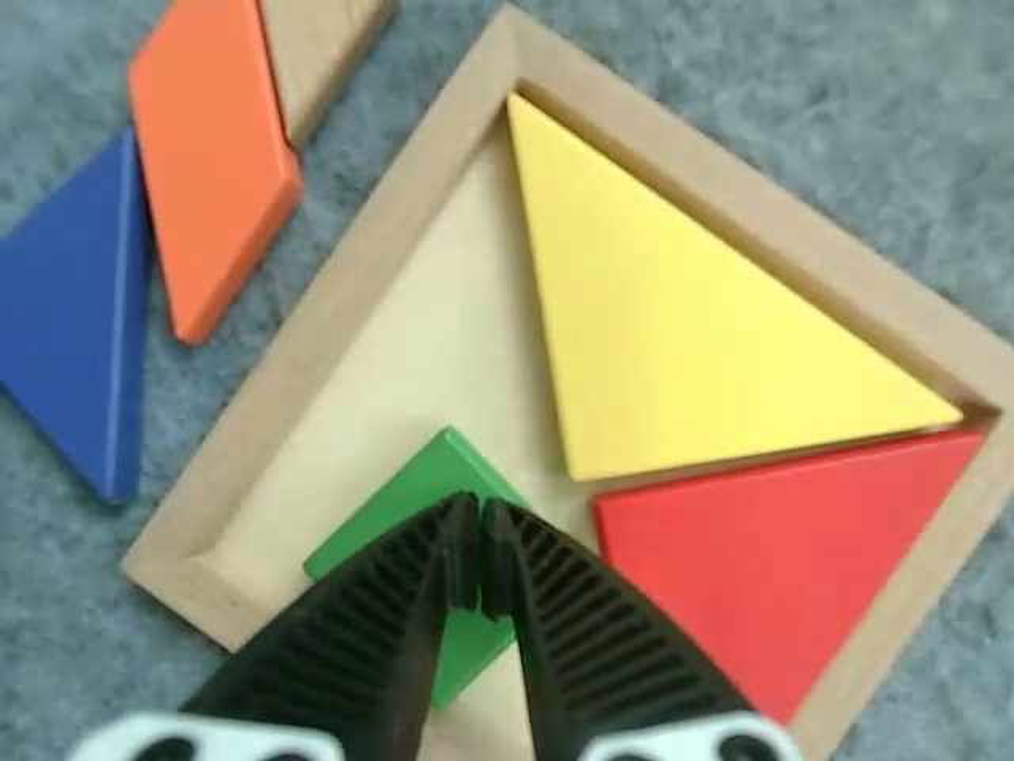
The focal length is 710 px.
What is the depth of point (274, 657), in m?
0.085
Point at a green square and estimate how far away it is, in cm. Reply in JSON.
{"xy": [396, 500], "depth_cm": 12.2}
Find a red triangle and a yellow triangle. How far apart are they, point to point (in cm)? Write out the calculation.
Red triangle: pixel (791, 555), depth ~ 12.4 cm
Yellow triangle: pixel (682, 319), depth ~ 12.4 cm
Gap in the image plane ~ 4.5 cm
Depth gap = 12.4 - 12.4 = 0.0 cm
Total distance = sqrt(gap in the image plane**2 + depth gap**2) = sqrt(4.5**2 + 0.0**2) = 4.5 cm
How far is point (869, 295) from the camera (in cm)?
12.4
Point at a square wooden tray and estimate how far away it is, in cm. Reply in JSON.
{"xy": [350, 286], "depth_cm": 12.6}
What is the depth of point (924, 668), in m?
0.133
